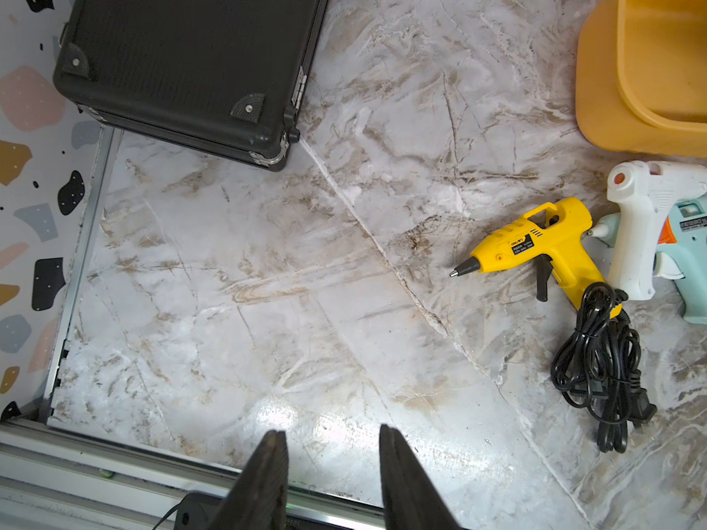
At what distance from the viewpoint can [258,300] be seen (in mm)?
296

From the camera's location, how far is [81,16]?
24.9 cm

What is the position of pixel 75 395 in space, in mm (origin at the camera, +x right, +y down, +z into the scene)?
(-286, 126, 282)

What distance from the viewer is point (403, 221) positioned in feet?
1.01

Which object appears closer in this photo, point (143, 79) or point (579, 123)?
point (143, 79)

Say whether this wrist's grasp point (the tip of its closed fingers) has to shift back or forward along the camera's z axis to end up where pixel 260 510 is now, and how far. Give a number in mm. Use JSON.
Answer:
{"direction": "back", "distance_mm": 31}

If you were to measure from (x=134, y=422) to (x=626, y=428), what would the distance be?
1.537 feet

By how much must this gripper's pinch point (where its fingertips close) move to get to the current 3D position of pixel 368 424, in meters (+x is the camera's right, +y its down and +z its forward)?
(0.020, 0.093, 0.195)

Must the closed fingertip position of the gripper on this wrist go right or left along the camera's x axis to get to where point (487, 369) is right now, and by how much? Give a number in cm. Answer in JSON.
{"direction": "right", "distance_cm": 13.6}

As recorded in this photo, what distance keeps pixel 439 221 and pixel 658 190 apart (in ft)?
0.57

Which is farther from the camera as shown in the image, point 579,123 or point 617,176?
point 579,123

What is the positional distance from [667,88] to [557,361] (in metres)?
0.28

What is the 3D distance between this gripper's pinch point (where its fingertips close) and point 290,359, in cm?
21.0

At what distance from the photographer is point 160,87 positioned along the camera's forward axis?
0.25 meters

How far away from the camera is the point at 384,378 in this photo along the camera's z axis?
293 millimetres

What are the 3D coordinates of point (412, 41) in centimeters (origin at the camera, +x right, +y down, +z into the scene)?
(6.1, -22.0, 32.7)

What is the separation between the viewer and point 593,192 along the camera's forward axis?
0.32m

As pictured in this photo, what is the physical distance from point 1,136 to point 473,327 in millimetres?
475

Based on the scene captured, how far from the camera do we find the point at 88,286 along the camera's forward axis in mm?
291

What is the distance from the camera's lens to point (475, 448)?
289 mm

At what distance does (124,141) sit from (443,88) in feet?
1.12

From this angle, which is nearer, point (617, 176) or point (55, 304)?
point (617, 176)

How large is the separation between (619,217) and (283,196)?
31.9 centimetres

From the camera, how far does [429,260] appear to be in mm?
306

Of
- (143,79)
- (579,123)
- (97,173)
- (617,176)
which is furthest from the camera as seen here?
(97,173)

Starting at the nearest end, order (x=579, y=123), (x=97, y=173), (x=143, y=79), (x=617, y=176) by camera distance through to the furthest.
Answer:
1. (x=143, y=79)
2. (x=617, y=176)
3. (x=579, y=123)
4. (x=97, y=173)

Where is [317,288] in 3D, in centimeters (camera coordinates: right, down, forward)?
(-3.8, 2.4, 30.0)
